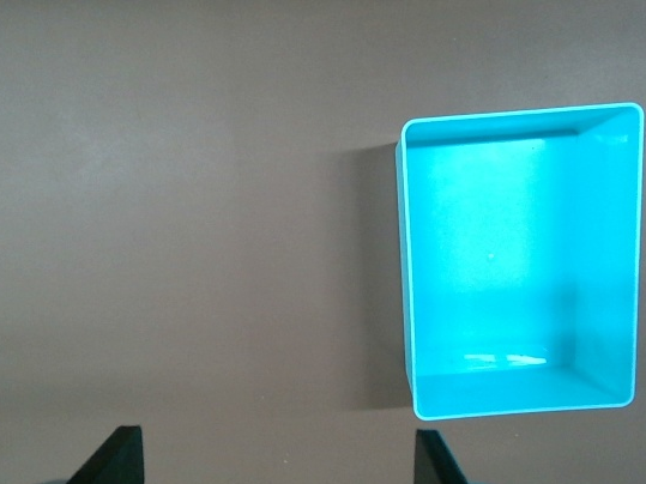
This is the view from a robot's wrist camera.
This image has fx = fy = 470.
Depth aside, aligning with the turquoise bin located at (408, 280) needs a move of 11.4 centimetres right and 1.0 centimetres up.
Projected onto the approach axis, the distance from the fingertips to the turquoise bin located at (408, 280) comes to 33.5 centimetres.
